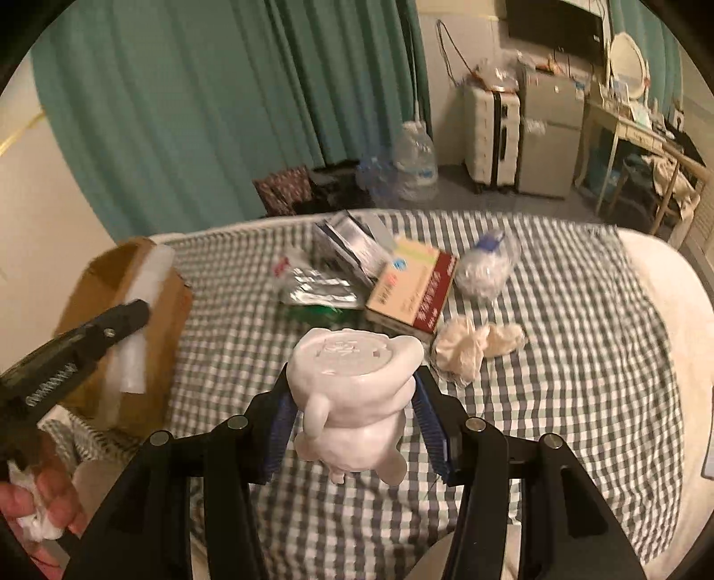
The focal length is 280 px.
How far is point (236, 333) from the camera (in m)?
0.337
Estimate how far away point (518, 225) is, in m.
0.338
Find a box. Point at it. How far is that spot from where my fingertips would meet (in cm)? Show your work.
Where the fingertips would meet: pixel (358, 374), depth ~ 12.9 cm
Box: pixel (407, 299), depth ~ 25.9 cm
Forward = object depth - fingertip depth = 25.9 - 12.9 = 13.0 cm
Right of the fingertips ~ 4.7 cm
Down from the fingertips ~ -3.7 cm
Total distance = sqrt(forward**2 + right**2 + down**2) = sqrt(13.0**2 + 4.7**2 + (-3.7)**2) = 14.3 cm
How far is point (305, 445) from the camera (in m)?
0.104
